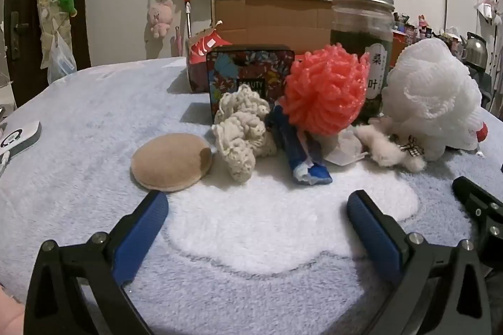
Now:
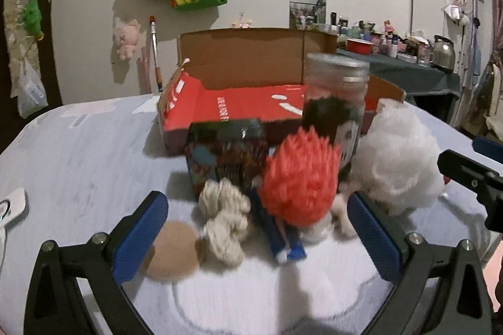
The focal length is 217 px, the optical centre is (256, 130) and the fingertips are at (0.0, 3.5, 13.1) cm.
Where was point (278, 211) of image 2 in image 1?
[300, 115]
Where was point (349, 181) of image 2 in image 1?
[379, 117]
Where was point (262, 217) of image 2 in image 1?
[282, 135]
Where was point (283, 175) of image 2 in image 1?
[306, 62]
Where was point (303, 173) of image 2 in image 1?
[328, 57]
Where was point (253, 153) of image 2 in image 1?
[278, 67]
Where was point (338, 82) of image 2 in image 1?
[363, 4]
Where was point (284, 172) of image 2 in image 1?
[308, 59]
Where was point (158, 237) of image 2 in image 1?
[161, 143]
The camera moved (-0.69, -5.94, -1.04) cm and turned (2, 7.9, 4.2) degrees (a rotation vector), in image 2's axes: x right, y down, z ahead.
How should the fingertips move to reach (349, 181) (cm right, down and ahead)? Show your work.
In image 1: (379, 117)
Lens distortion: too large to triangulate
Depth ≈ 18.2 cm
Right of the camera ≈ 8.5 cm
Down from the camera ≈ 4.7 cm
Offset = (right, down, depth) − fingertips = (8.5, 4.7, 18.2) − (0.0, 3.5, 13.1) = (8.5, 1.2, 5.1) cm
Between the fingers? no
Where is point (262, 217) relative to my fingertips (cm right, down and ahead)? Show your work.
In image 1: (282, 135)
Lens distortion: too large to triangulate
Depth ≈ 15.6 cm
Right of the camera ≈ 0.5 cm
Down from the camera ≈ 6.7 cm
Offset = (right, down, depth) − fingertips = (0.5, 6.7, 15.6) − (0.0, 3.5, 13.1) = (0.5, 3.2, 2.5) cm
Between the fingers? no
